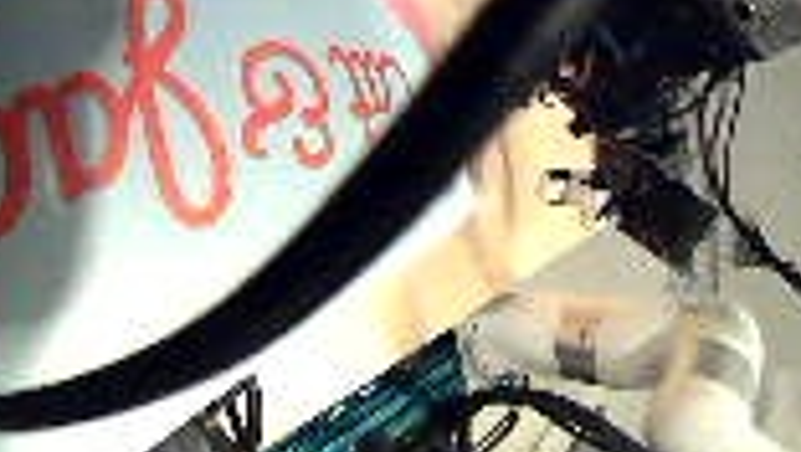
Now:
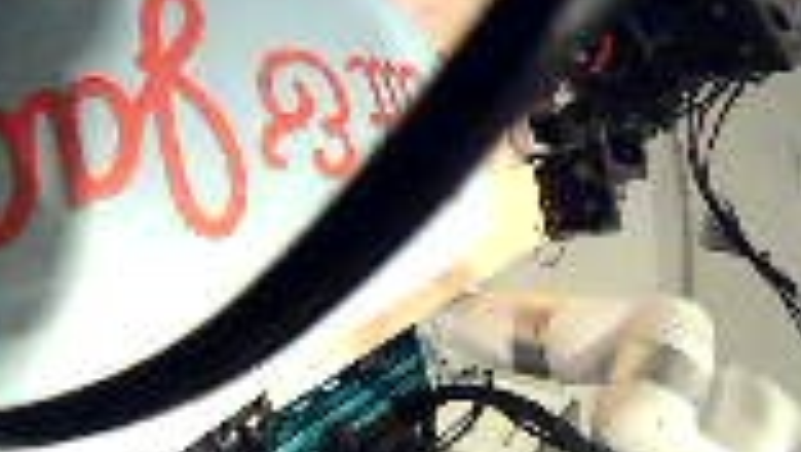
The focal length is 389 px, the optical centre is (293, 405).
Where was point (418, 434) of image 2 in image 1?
[454, 440]
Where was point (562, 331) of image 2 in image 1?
[611, 333]
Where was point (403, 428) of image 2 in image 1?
[438, 434]
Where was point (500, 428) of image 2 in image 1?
[535, 429]
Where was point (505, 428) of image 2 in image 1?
[540, 428]
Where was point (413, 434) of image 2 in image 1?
[449, 440]
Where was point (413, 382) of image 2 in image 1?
[450, 387]
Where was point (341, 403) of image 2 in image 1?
[377, 408]
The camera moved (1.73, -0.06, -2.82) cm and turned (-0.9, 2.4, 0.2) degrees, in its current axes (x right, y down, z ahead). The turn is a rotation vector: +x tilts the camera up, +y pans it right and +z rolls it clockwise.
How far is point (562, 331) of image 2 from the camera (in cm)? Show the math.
Same point in image 1: (611, 333)
Lens distortion: too large to triangulate
Depth ≈ 34.1 cm
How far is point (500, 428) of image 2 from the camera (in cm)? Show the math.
Same point in image 1: (535, 429)
Lens distortion: too large to triangulate
Depth ≈ 120.6 cm
